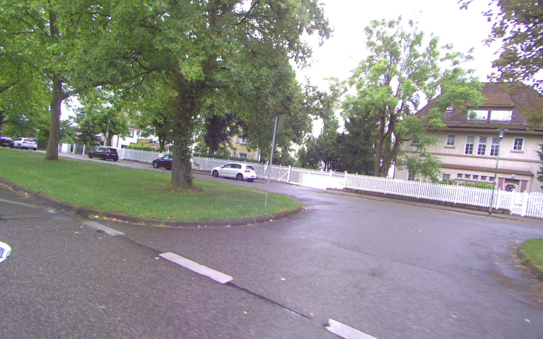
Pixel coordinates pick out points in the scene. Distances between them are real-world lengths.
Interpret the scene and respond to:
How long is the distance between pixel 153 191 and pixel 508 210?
22758 mm

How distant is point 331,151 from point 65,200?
26359mm

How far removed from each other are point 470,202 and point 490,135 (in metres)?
9.50

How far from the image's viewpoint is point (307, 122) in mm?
10644

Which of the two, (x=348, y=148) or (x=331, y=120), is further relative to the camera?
(x=348, y=148)

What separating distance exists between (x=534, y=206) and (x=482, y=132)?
9.03 meters

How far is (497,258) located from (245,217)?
6208 mm

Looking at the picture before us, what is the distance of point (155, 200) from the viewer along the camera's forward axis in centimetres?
875

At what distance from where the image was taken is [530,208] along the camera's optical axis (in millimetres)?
18776

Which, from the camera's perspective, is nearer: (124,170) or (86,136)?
(124,170)

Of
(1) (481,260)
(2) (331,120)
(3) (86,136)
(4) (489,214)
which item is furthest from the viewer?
(3) (86,136)

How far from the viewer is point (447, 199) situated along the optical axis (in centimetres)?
2040

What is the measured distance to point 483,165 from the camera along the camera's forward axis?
2533 centimetres

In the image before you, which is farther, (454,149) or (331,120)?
(454,149)

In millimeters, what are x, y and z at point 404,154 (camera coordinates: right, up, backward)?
(11977, 1996, -25388)

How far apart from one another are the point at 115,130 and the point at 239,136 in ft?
68.4

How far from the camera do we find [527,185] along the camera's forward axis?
2370 cm

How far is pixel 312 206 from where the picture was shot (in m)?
12.1

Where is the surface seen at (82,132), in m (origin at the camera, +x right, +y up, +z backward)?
(-31.50, 7.12, -46.13)

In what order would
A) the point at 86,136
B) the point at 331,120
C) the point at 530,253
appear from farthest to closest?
the point at 86,136
the point at 331,120
the point at 530,253

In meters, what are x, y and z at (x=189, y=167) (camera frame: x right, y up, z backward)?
(-3.34, 0.37, -11.24)

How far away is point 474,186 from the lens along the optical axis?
21574mm

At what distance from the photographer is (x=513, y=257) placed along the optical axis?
6.76 m
